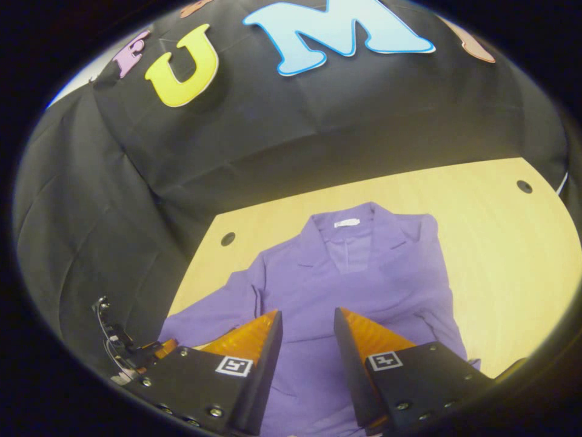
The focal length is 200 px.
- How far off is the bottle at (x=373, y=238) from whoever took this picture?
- No bottle in view, so I can't say.
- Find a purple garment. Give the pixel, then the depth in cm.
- (x=362, y=273), 29.5 cm
